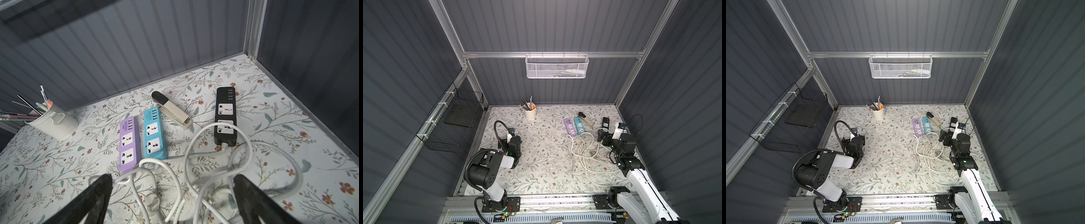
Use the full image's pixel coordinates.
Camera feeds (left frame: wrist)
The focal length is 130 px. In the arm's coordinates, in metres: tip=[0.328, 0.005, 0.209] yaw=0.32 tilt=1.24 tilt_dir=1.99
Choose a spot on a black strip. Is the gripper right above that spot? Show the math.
Black strip: pixel (225, 116)
Where the gripper would land: (199, 210)
Error right in the picture ≈ 0.083 m
Error up in the picture ≈ 0.176 m
Picture right, in the arm's axes = (cos(yaw), sin(yaw)) = (cos(0.32), sin(0.32)) = (0.949, 0.315)
Picture up, in the arm's axes = (-sin(yaw), cos(yaw)) = (-0.315, 0.949)
Move = error right · picture right + error up · picture up = 0.083 · (0.949, 0.315) + 0.176 · (-0.315, 0.949) = (0.023, 0.193) m
Target = tip + move = (0.328, 0.005) + (0.023, 0.193) = (0.351, 0.198) m
Distance to move = √(0.023² + 0.193²) = 0.194 m
Lined up (within 0.02 m)? 0.194 ≥ 0.02, so no
